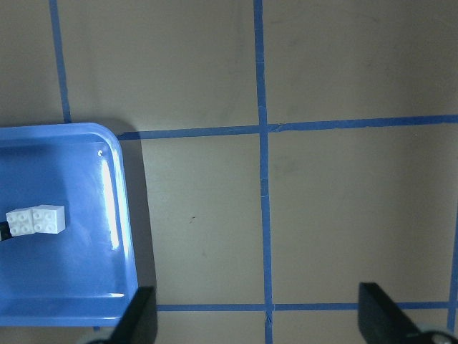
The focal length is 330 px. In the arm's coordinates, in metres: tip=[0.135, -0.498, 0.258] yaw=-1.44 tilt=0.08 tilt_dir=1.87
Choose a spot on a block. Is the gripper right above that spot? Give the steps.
Block: pixel (48, 216)
Where the gripper would land: (256, 191)
Error right in the image ≈ -0.265 m
Error up in the image ≈ -0.028 m
Image right, in the arm's axes = (cos(yaw), sin(yaw)) = (cos(-1.44), sin(-1.44)) = (0.130, -0.991)
Image up, in the arm's axes = (-sin(yaw), cos(yaw)) = (0.991, 0.130)
Move = error right × image right + error up × image up = -0.265 × (0.130, -0.991) + (-0.028) × (0.991, 0.130) = (-0.062, 0.259) m
New position = tip + move = (0.135, -0.498) + (-0.062, 0.259) = (0.073, -0.239) m
Length of the move = √((-0.062)² + 0.259²) = 0.266 m
Lined up (within 0.02 m)? 0.266 ≥ 0.02, so no
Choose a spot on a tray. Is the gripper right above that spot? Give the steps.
Tray: pixel (72, 277)
Where the gripper would land: (256, 191)
Error right in the image ≈ -0.257 m
Error up in the image ≈ -0.123 m
Image right, in the arm's axes = (cos(yaw), sin(yaw)) = (cos(-1.44), sin(-1.44)) = (0.130, -0.991)
Image up, in the arm's axes = (-sin(yaw), cos(yaw)) = (0.991, 0.130)
Move = error right × image right + error up × image up = -0.257 × (0.130, -0.991) + (-0.123) × (0.991, 0.130) = (-0.155, 0.239) m
New position = tip + move = (0.135, -0.498) + (-0.155, 0.239) = (-0.020, -0.259) m
Length of the move = √((-0.155)² + 0.239²) = 0.285 m
Lined up (within 0.02 m)? 0.285 ≥ 0.02, so no
